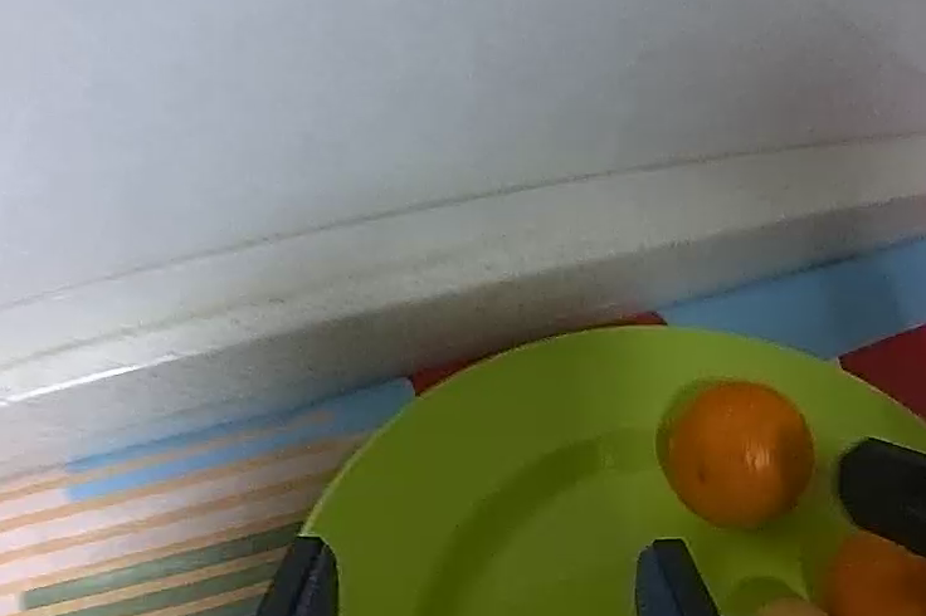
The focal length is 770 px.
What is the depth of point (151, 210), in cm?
17.4
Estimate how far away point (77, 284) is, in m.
0.179
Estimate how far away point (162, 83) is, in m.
0.152
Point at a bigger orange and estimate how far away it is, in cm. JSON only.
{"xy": [736, 448], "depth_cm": 19.7}
